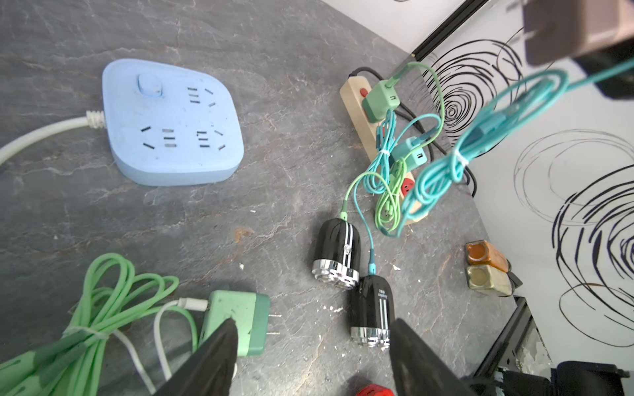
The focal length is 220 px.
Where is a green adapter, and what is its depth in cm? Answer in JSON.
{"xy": [245, 307], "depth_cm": 17.3}
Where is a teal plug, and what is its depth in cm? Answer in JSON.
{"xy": [401, 150], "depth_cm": 32.1}
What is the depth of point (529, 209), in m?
0.55
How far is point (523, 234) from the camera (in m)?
0.56
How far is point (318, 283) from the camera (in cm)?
24.8
